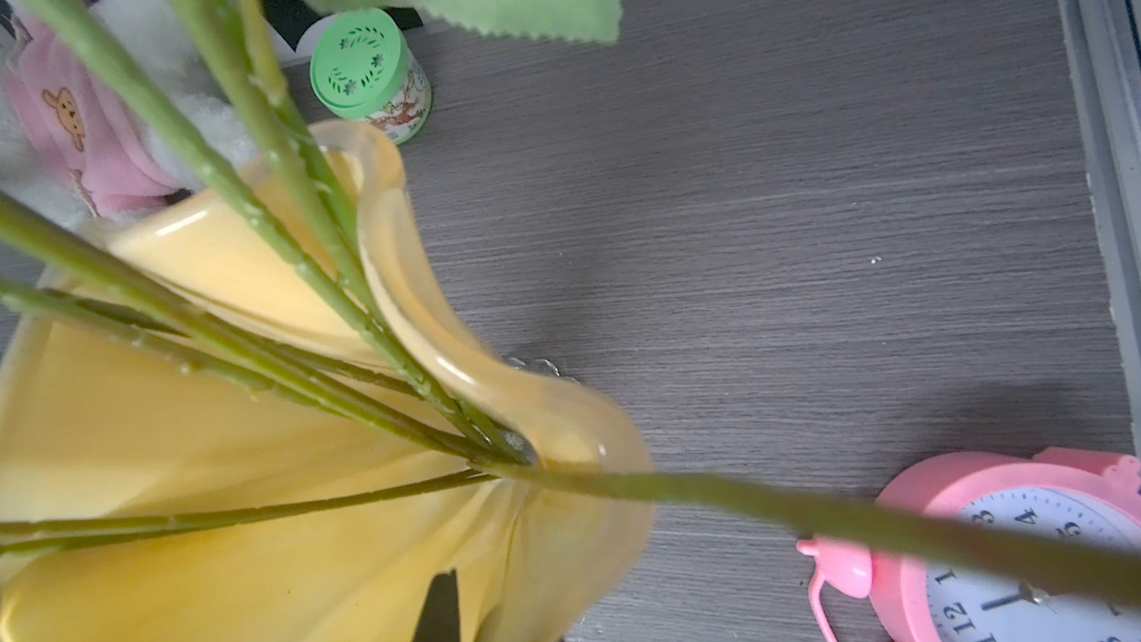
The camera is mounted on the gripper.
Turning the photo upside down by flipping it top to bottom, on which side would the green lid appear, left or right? left
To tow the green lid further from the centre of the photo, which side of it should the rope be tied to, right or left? left
